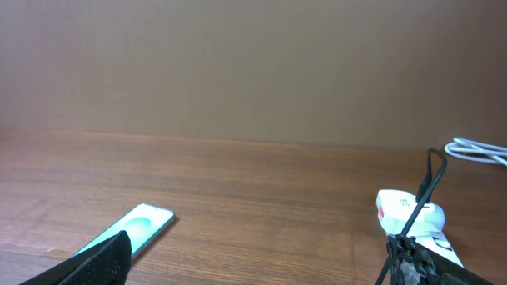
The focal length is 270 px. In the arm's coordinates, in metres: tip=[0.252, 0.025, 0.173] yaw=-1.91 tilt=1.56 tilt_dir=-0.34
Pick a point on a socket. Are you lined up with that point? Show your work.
Socket: pixel (408, 211)
Going straight down, the gripper lands: below the picture
Gap right in the picture ~ 0.175 m
Gap up in the picture ~ 0.189 m
Picture right, in the arm's axes = (cos(yaw), sin(yaw)) = (cos(-1.91), sin(-1.91)) = (-0.333, -0.943)
Picture up, in the arm's axes = (-sin(yaw), cos(yaw)) = (0.943, -0.333)
Move = gap right * picture right + gap up * picture up = 0.175 * (-0.333, -0.943) + 0.189 * (0.943, -0.333) = (0.120, -0.228) m
Target = tip + move = (0.252, 0.025) + (0.120, -0.228) = (0.372, -0.203) m
Length of the move = sqrt(0.120**2 + (-0.228)**2) = 0.258 m
Lined up (within 0.02 m)? 0.258 >= 0.02, so no
